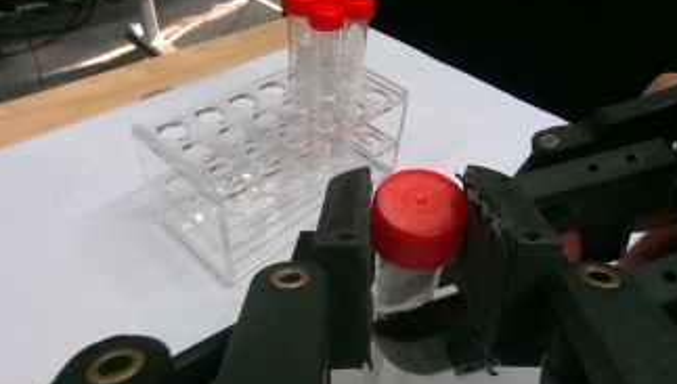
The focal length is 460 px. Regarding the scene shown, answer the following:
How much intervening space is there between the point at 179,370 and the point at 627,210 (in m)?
0.123

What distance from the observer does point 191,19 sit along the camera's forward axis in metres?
1.917

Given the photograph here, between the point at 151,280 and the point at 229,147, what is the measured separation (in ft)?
0.300

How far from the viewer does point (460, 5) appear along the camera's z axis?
107.0 cm

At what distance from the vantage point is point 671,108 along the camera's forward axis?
0.412 feet

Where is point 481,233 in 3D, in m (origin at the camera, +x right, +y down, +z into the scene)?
(0.026, 0.008, 0.082)

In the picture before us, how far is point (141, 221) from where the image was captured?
307mm

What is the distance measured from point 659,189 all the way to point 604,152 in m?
0.018

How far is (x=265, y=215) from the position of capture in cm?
31.0

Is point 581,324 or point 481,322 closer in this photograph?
point 581,324

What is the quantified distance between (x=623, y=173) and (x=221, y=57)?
18.49 inches

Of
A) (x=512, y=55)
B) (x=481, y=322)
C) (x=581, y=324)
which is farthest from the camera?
(x=512, y=55)

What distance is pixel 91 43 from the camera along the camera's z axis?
67.90 inches

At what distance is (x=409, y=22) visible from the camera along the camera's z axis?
48.91 inches

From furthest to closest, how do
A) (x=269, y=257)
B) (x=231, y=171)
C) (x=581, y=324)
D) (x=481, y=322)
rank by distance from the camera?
(x=269, y=257) > (x=231, y=171) > (x=481, y=322) > (x=581, y=324)

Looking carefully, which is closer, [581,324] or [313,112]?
[581,324]

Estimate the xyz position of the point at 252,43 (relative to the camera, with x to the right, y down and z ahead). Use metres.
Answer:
(-0.100, -0.175, 0.545)

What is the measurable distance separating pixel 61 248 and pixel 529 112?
0.401 m

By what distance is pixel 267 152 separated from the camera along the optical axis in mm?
260

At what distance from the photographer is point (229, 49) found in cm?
53.0

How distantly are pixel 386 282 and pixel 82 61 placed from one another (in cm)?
182.4

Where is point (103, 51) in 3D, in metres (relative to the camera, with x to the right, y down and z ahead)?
(-0.831, -0.500, 1.683)

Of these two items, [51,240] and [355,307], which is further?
[51,240]
